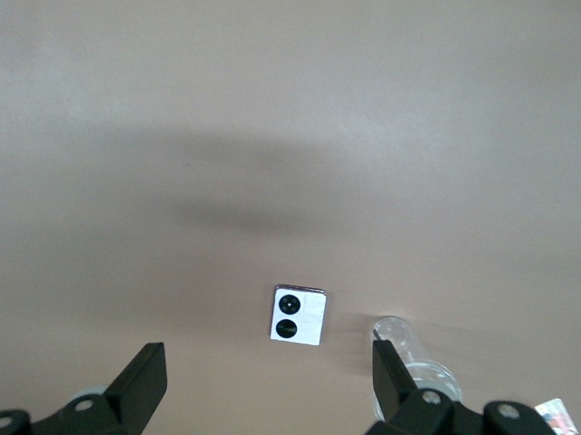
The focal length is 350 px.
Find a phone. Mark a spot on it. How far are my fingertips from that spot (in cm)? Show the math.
Where the fingertips would meet: pixel (269, 346), depth: about 16.4 cm
Phone: pixel (300, 315), depth: about 51.8 cm
Ahead = object depth - fingertip depth = 51.8 - 16.4 = 35.4 cm
Right of the fingertips: about 2.2 cm
Down from the fingertips: about 8.3 cm
Straight-line distance = sqrt(ahead^2 + right^2 + down^2) = sqrt(35.4^2 + 2.2^2 + 8.3^2) = 36.4 cm
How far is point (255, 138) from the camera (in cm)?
47.7
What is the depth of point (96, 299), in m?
0.546
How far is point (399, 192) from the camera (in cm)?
48.2
